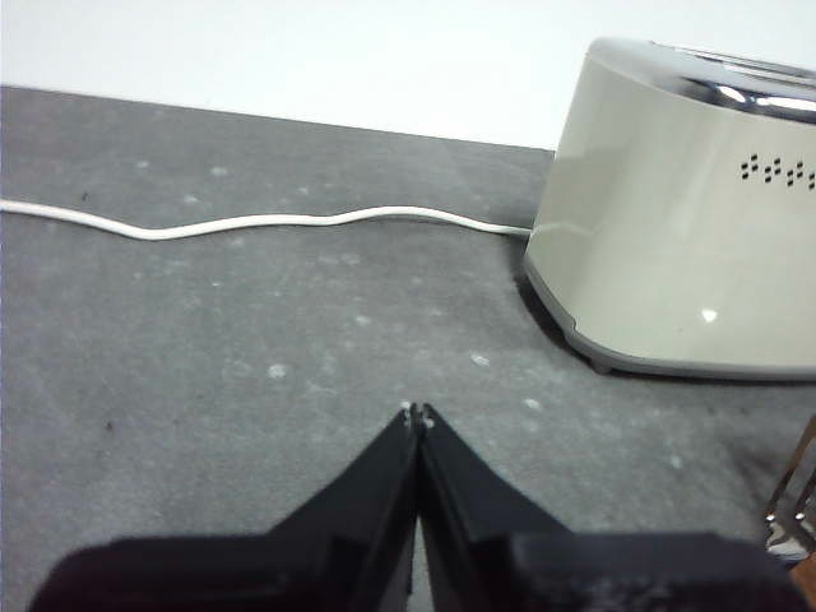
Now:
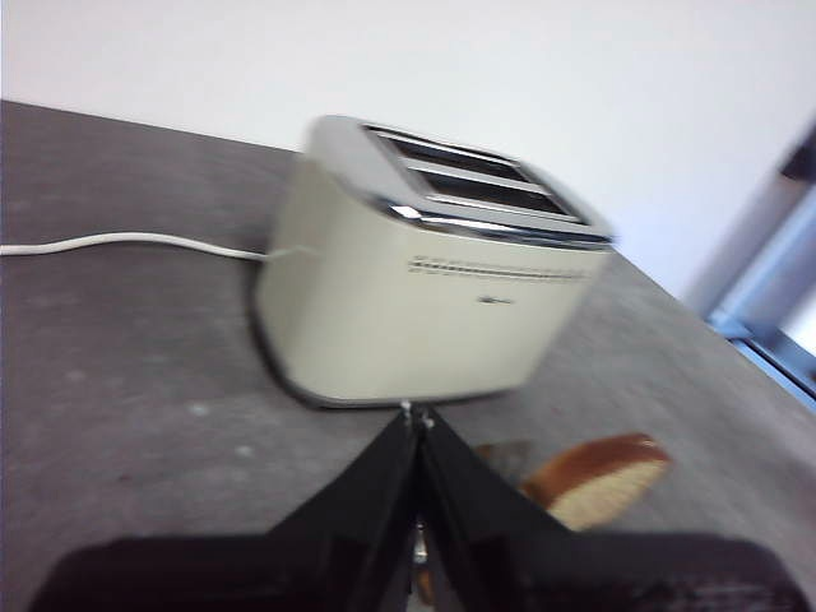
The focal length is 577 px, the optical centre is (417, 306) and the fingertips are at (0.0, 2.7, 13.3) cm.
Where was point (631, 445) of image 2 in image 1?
out of view
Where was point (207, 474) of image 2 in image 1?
[497, 420]
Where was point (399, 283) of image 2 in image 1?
[723, 194]
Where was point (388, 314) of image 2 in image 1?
[710, 240]
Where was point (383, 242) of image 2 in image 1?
[707, 137]
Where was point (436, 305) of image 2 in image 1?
[775, 230]
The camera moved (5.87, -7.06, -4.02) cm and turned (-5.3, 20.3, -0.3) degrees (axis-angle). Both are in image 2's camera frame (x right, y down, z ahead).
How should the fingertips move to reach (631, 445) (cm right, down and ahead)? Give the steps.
Match in image 1: out of view, so can't triangulate
Depth by eye ≈ 29.6 cm
Right of the camera = (x - centre x) × depth / focal length = (631 - 417) × 29.6 / 577 = 11.0 cm
Down from the camera = (y - centre y) × depth / focal length = (445 - 306) × 29.6 / 577 = 7.1 cm
From the fingertips = (right, down, depth) - fingertips = (11.0, 7.1, 29.6) - (0.0, 2.7, 13.3) = (11.0, 4.4, 16.3) cm
Is that point where the fingertips would close? no
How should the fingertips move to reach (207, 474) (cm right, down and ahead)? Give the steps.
Match in image 1: (497, 420)
Lens distortion: small
Without the rotation = (497, 420) rotated by (5.3, -20.3, 0.3) degrees = (290, 366)
Disparity in y = 366 - 474 = -108 px
Pixels from centre = 366 - 306 = 60 px
Depth = (focal length × move down - pixels from centre × move ahead) / disparity = (577 × (-7.06) - 60 × (-4.02)) / (-108) = (-4073.62 - (-241.2)) / (-108) = -3832.42 / (-108) = 35.5 cm
Right of the camera = (x - centre x) × depth / focal length = (207 - 417) × 35.5 / 577 = -12.9 cm
Down from the camera = (y - centre y) × depth / focal length = (474 - 306) × 35.5 / 577 = 10.3 cm
From the fingertips = (right, down, depth) - fingertips = (-12.9, 10.3, 35.5) - (0.0, 2.7, 13.3) = (-12.9, 7.6, 22.2) cm
Is that point where the fingertips would close? no
